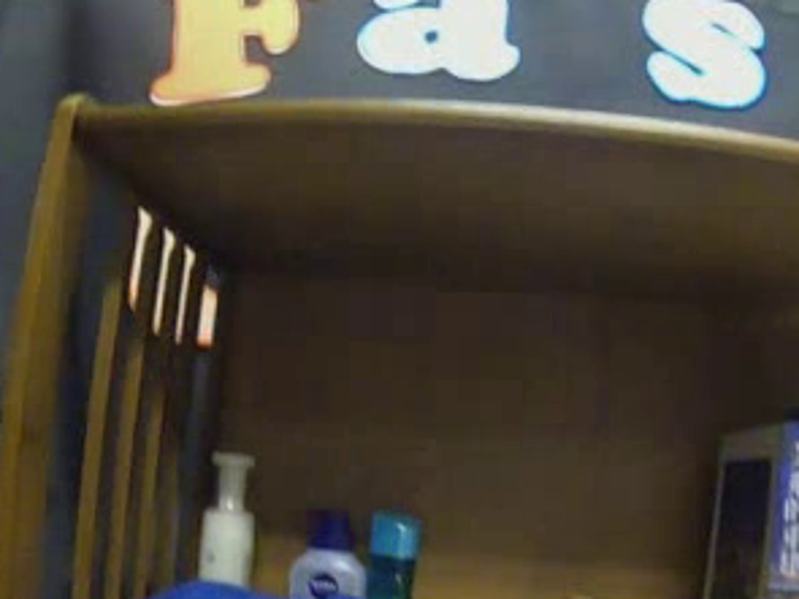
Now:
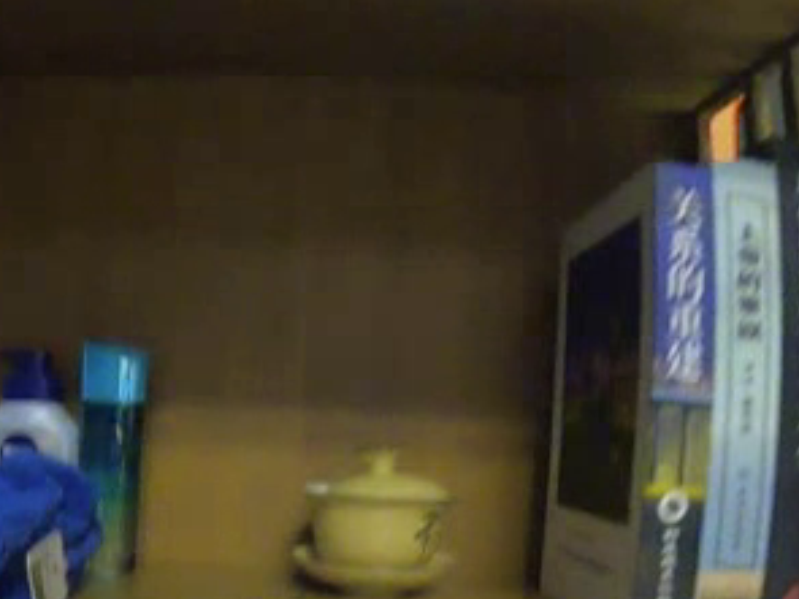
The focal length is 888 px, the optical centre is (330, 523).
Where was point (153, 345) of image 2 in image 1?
[417, 505]
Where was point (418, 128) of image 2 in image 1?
[620, 340]
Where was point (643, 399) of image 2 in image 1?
[762, 586]
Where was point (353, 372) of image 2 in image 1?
[564, 531]
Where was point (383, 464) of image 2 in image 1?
out of view
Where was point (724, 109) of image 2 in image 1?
out of view
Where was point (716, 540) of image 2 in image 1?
out of view
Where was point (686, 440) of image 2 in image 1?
out of view
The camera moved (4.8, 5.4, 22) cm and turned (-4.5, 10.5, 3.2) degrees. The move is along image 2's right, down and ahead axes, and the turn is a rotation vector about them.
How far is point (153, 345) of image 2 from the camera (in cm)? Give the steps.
Match in image 1: (417, 505)
Lens distortion: too large to triangulate
Estimated depth ≈ 57.9 cm
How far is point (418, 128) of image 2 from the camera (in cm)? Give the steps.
Match in image 1: (620, 340)
Lens distortion: too large to triangulate
Estimated depth ≈ 56.9 cm
